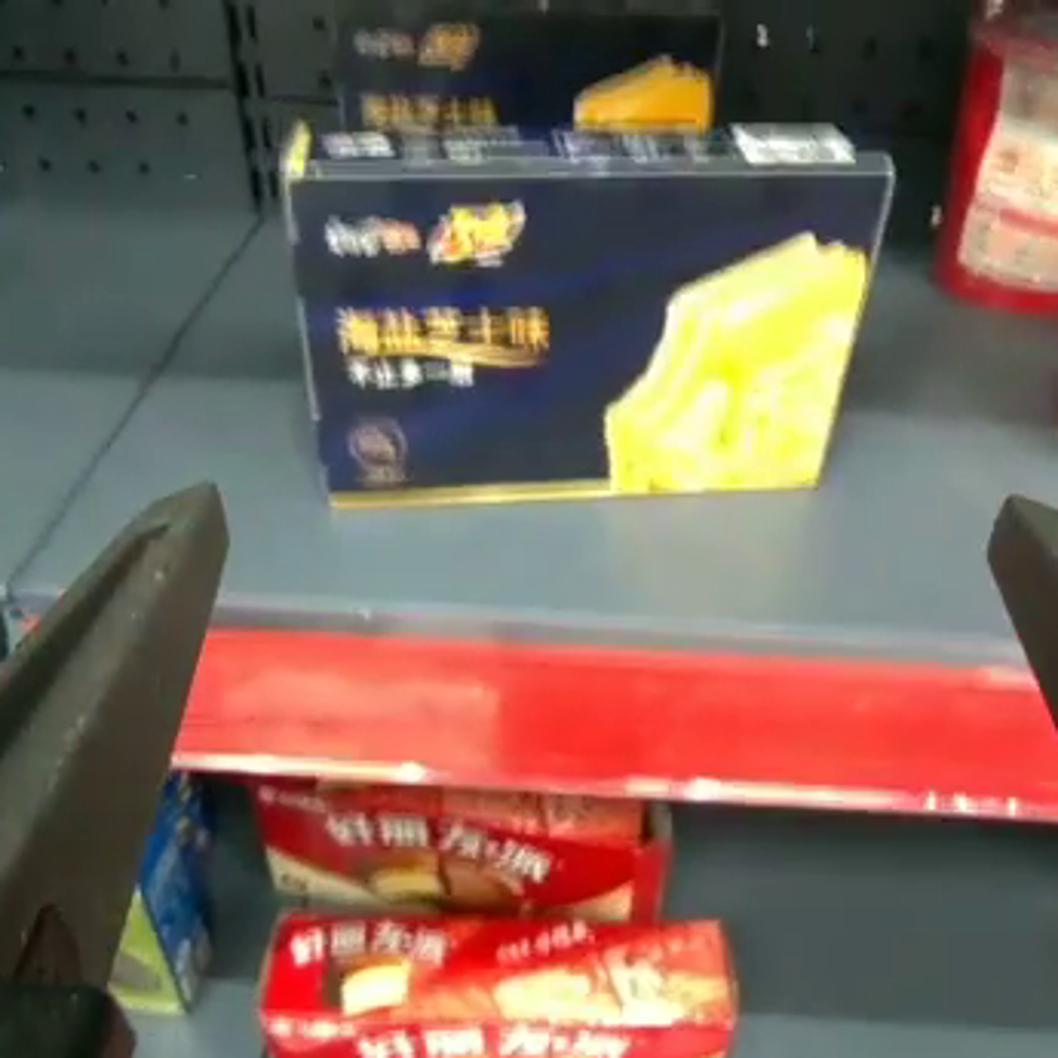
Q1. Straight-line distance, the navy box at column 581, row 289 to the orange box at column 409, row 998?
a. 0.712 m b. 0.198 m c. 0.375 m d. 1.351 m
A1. c. 0.375 m

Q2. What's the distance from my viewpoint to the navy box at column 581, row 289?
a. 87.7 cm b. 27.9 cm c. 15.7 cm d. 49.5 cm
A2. b. 27.9 cm

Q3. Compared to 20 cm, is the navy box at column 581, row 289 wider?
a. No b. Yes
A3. a. No

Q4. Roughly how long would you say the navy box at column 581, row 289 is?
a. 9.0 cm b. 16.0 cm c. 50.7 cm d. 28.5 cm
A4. b. 16.0 cm

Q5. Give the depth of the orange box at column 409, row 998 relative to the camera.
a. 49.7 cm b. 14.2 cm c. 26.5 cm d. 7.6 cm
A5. a. 49.7 cm

